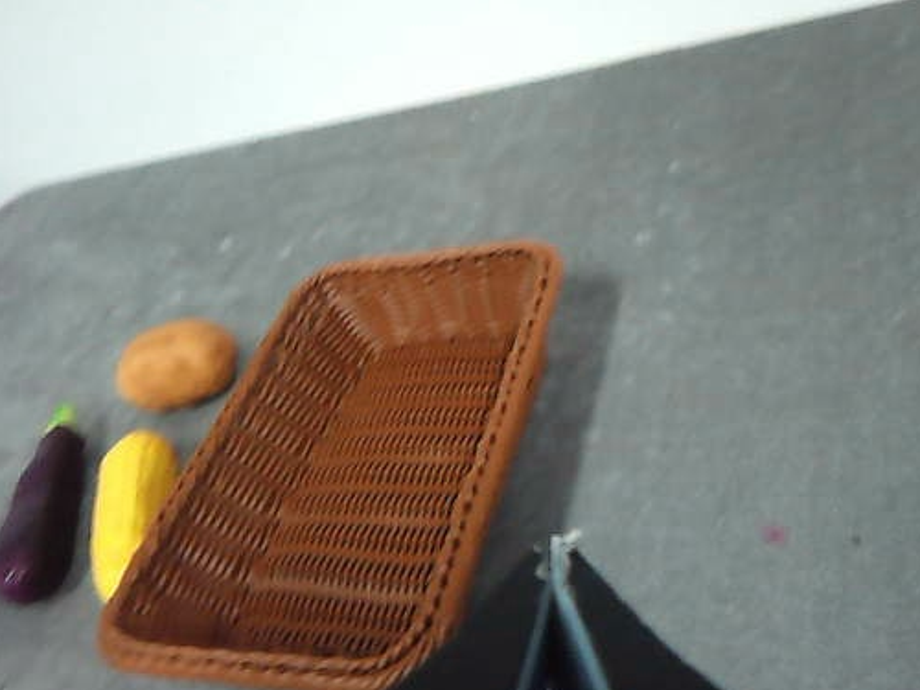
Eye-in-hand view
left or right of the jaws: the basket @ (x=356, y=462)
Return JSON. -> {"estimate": "left"}
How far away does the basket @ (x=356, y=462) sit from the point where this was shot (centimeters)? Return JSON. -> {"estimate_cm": 50.7}
